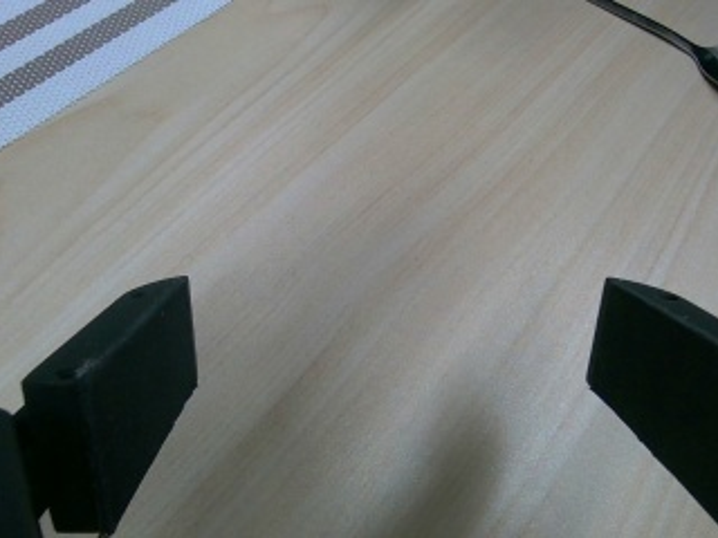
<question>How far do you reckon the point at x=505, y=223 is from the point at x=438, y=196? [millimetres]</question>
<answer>It's about 23 millimetres.</answer>
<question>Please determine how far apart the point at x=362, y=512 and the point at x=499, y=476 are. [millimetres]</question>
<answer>My estimate is 35 millimetres.</answer>
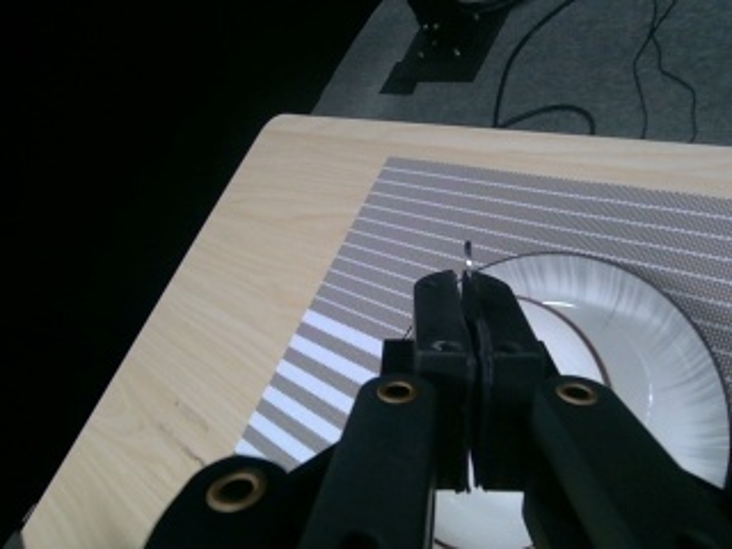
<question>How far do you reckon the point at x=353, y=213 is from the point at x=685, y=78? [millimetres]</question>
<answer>It's about 1039 millimetres.</answer>
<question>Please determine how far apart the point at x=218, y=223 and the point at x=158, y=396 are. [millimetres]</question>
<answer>My estimate is 187 millimetres.</answer>
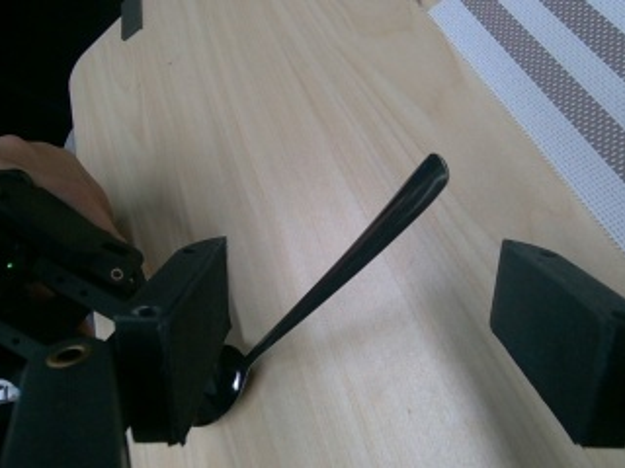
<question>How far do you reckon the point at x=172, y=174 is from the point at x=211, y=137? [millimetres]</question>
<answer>It's about 36 millimetres.</answer>
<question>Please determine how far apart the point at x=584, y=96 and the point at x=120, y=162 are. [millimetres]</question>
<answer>My estimate is 283 millimetres.</answer>
